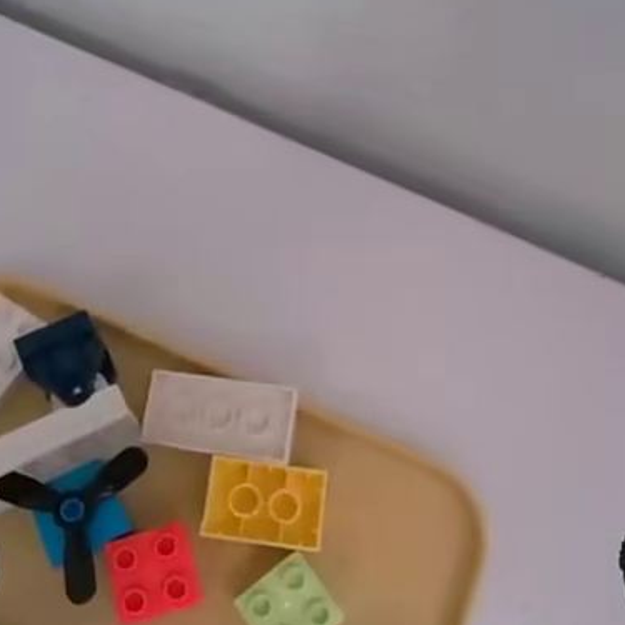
please estimate depth for the white brick located at x=222, y=415
Reply in plain English. 0.283 metres or so.
From this vantage point, how far off is the black propeller? Reply in plain English. The depth is 0.257 metres.
What length does the yellow brick located at x=267, y=502 have? Reply in plain English. Best guess, 0.048 metres.
I'm curious how wide the white brick located at x=222, y=415 is. Reply in plain English. It measures about 0.033 metres.
The yellow brick located at x=267, y=502: how wide? Reply in plain English. Looks like 0.031 metres.
Length of the white brick located at x=222, y=415? Reply in plain English. 0.065 metres.
